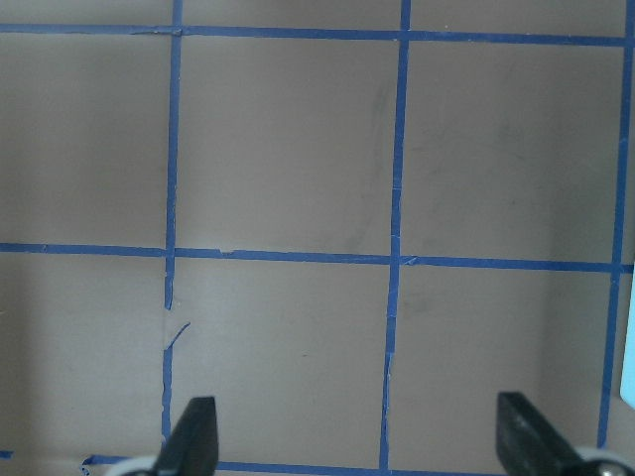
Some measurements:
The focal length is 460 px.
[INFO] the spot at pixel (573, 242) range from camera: 49 centimetres.
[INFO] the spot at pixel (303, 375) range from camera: 51 centimetres.
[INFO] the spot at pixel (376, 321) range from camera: 50 centimetres.
